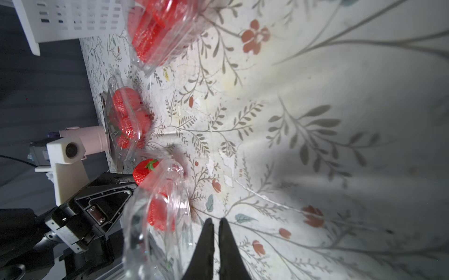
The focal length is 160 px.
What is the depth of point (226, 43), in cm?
11.3
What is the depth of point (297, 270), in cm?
10.4
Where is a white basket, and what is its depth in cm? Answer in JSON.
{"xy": [52, 19], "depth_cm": 17.6}
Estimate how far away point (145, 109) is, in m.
0.247
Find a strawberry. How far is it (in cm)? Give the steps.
Position in the image: (148, 164)
Opposite edges: (134, 179), (153, 159)
Apparent size = √((153 − 134)² + (179 − 159)²) = 28 px
True size ≈ 3.4 cm
Distance from the camera = focal length × true size / apparent size = 160 × 3.4 / 28 = 19.4 cm
